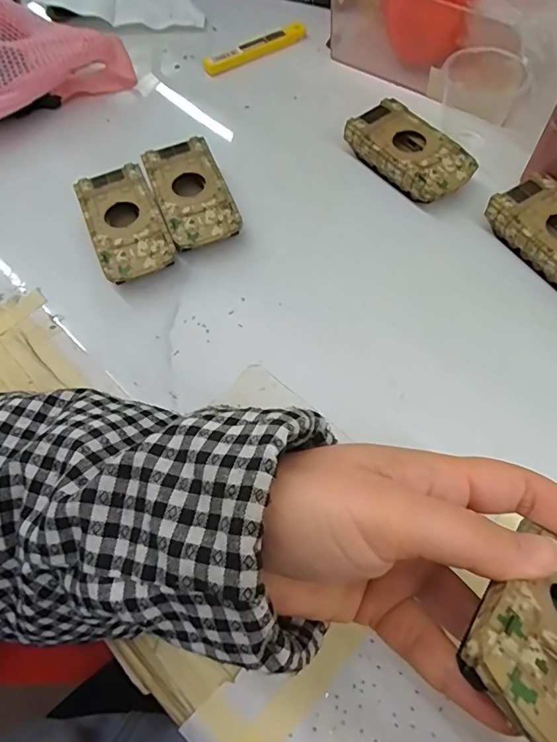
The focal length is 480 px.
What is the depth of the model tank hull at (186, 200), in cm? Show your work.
Edge pixels: (172, 145), (212, 243)
Real size across the view ≈ 7.7 cm
Size in pixels = √((212 - 172)² + (243 - 145)²) = 106 px
Depth = focal length × real size / size in pixels = 480 × 7.7 / 106 = 34.9 cm
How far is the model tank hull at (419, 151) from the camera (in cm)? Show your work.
Edge pixels: (361, 114), (458, 189)
Real size across the view ≈ 9.2 cm
Size in pixels = √((458 - 361)² + (189 - 114)²) = 123 px
Depth = focal length × real size / size in pixels = 480 × 9.2 / 123 = 35.9 cm
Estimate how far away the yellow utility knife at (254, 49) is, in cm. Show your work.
Edge pixels: (204, 70), (305, 29)
Real size across the view ≈ 10.1 cm
Size in pixels = √((305 - 204)² + (70 - 29)²) = 109 px
Depth = focal length × real size / size in pixels = 480 × 10.1 / 109 = 44.5 cm
